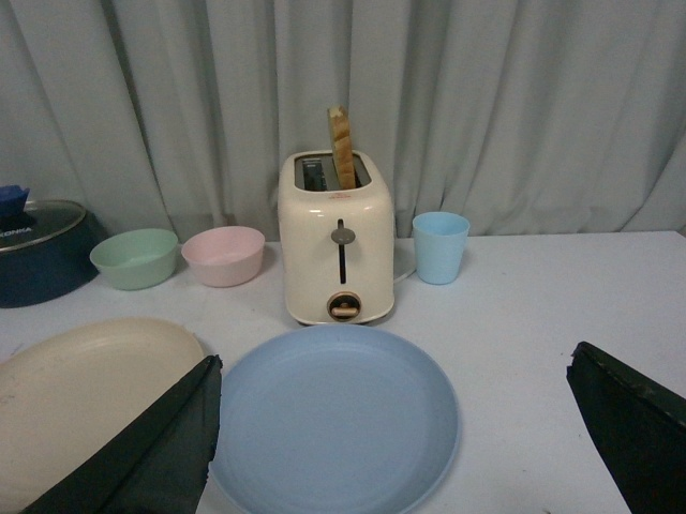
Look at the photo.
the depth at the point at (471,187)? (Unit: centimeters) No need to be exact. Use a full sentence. The point at (471,187) appears at a camera distance of 67 centimeters.
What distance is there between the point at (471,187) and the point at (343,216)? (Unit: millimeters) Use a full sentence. The real-world distance between the point at (471,187) and the point at (343,216) is approximately 305 millimeters.
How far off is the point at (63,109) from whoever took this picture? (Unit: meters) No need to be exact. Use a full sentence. Measured from the camera, the point at (63,109) is 0.58 meters away.
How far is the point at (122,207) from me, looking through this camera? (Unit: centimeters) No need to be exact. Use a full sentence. From where the picture was taken, the point at (122,207) is about 67 centimeters away.
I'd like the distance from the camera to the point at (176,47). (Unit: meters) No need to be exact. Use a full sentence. The point at (176,47) appears at a camera distance of 0.54 meters.
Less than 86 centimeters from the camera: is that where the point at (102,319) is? yes
